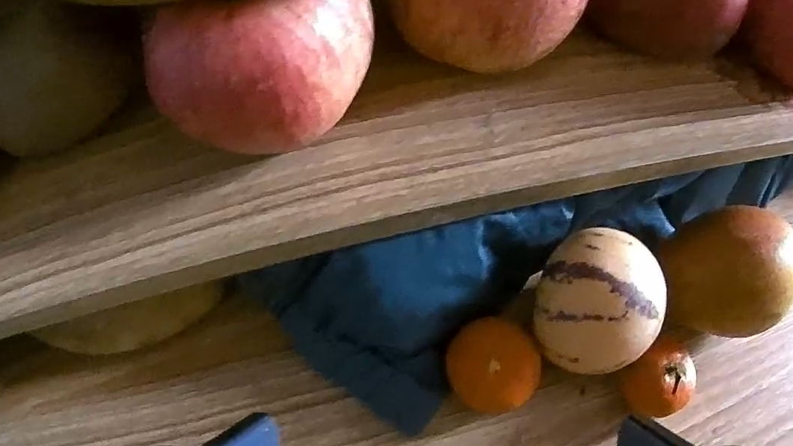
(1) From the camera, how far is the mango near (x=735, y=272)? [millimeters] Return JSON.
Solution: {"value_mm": 180}
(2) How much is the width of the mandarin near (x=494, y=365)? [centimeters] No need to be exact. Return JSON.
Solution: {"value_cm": 3}
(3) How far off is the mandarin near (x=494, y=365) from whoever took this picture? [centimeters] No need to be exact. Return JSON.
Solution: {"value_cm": 18}
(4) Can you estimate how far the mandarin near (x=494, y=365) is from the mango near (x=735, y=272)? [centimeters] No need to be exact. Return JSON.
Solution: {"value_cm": 9}
